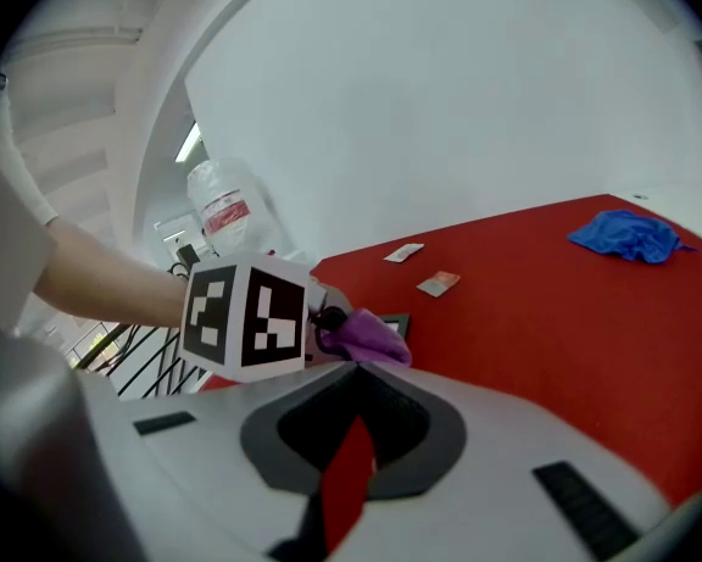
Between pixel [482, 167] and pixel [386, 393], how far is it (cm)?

Approximately 65.8 centimeters

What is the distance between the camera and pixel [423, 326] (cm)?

Approximately 27.7 centimeters

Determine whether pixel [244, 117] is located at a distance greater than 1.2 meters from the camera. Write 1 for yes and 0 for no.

0

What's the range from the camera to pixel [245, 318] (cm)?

Approximately 8.6 centimeters

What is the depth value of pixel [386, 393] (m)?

Approximately 0.080 meters

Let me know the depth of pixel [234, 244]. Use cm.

Approximately 59.4 centimeters

